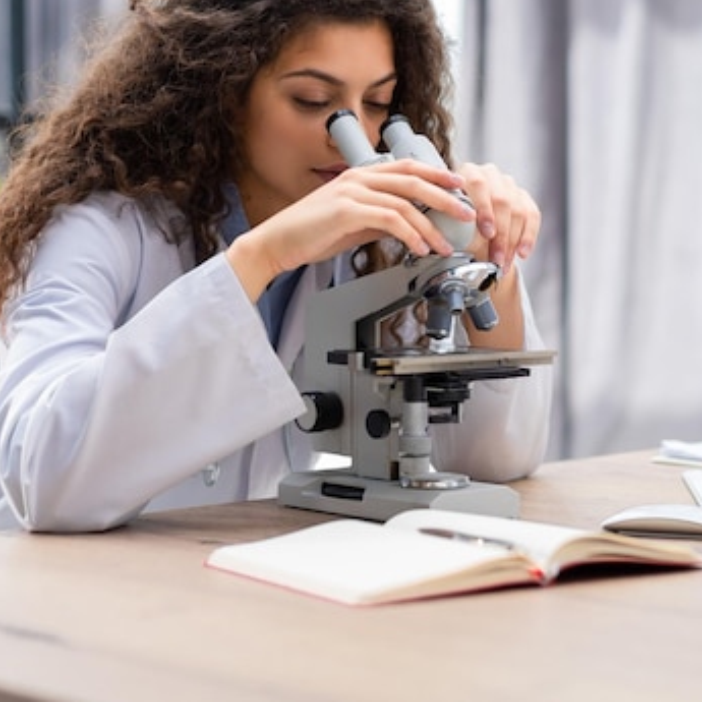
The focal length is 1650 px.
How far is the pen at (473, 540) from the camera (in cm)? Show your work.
Edge pixels: (418, 529), (516, 546)
Physical span across the view ≈ 7.6 cm
Apparent span = sqrt((516 - 418)^2 + (546 - 529)^2) = 99 px
Distance = focal length * physical span / apparent span = 1650 * 7.6 / 99 = 126.7 cm
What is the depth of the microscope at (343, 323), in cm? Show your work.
Edge pixels: (405, 116), (351, 517)
Physical span across the view ≈ 36.8 cm
Apparent span = sqrt((405 - 351)^2 + (517 - 116)^2) = 405 px
Distance = focal length * physical span / apparent span = 1650 * 36.8 / 405 = 149.9 cm
